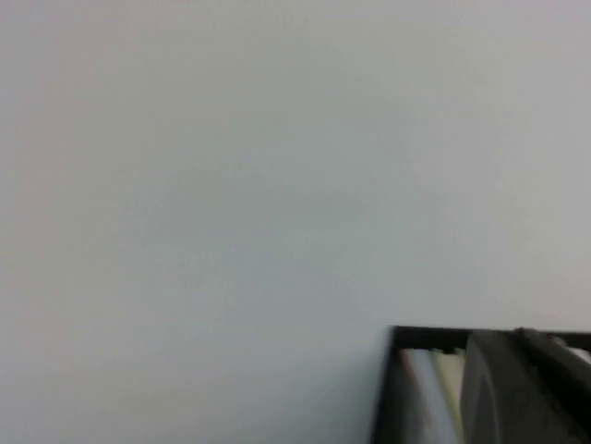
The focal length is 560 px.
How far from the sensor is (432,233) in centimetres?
48.1

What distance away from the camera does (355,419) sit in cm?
54.6

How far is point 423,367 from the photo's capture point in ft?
1.640

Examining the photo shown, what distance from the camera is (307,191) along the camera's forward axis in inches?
18.01

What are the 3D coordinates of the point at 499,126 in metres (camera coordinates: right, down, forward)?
(0.160, -0.080, 0.451)

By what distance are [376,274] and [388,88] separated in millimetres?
159

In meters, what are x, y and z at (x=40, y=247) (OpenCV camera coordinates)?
(-0.207, 0.016, 0.456)

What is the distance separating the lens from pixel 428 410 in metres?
0.451

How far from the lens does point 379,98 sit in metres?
0.434

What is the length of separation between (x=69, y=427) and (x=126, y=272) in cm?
16.9

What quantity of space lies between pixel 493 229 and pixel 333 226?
0.138 m

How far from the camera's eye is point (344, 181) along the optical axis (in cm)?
45.7

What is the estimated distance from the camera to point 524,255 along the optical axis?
0.496 meters

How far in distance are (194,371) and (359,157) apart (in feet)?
0.794

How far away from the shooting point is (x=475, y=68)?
432mm

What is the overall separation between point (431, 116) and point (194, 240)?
21.5 centimetres

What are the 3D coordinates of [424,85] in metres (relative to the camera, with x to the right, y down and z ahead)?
(0.097, -0.109, 0.433)

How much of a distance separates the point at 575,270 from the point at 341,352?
0.222m
